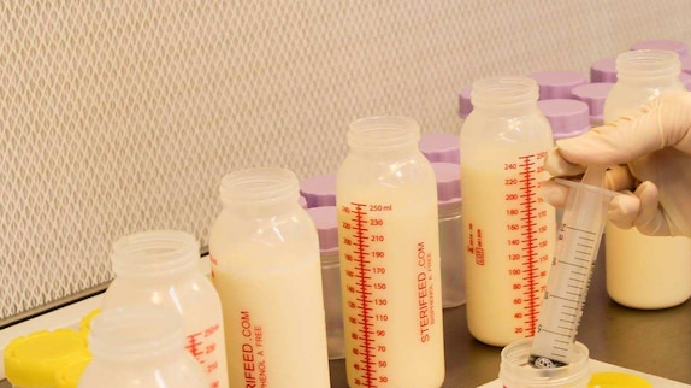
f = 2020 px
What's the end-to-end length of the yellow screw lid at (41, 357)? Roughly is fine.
Roughly 2in at its longest.
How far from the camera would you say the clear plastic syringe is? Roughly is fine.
About 41in.
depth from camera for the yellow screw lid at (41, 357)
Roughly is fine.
Its depth is about 41in.
